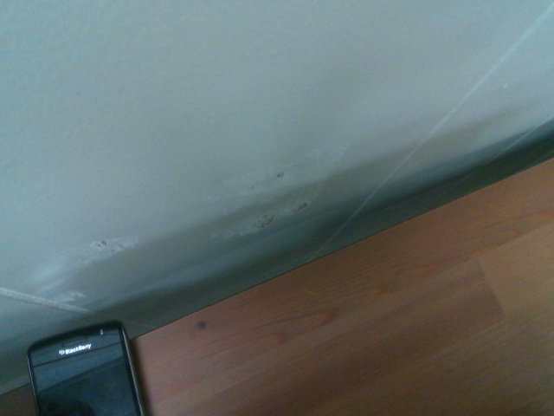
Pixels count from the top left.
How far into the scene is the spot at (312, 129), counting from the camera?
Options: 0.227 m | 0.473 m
0.227 m
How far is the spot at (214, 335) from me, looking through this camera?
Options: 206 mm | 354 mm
354 mm
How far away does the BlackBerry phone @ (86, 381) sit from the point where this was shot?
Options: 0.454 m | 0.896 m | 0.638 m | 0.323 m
0.323 m
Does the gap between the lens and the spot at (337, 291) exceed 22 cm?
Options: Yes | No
Yes
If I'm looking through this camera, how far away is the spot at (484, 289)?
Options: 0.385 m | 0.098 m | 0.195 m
0.385 m
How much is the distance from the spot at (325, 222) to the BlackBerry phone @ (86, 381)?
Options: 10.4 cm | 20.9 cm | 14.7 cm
20.9 cm
